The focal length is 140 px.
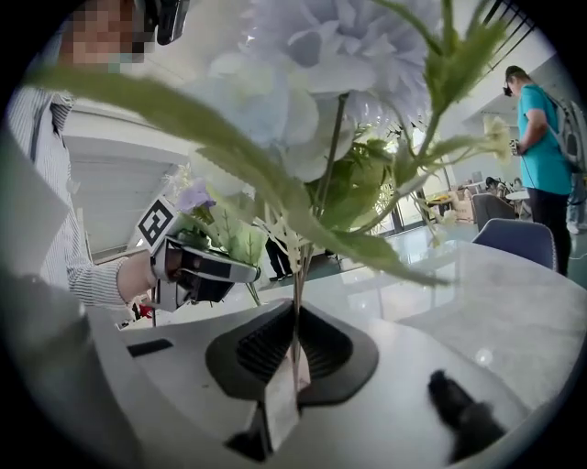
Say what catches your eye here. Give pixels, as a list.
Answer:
- white tag [280,403]

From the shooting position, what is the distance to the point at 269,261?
332.6cm

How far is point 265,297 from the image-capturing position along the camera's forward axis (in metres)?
0.660
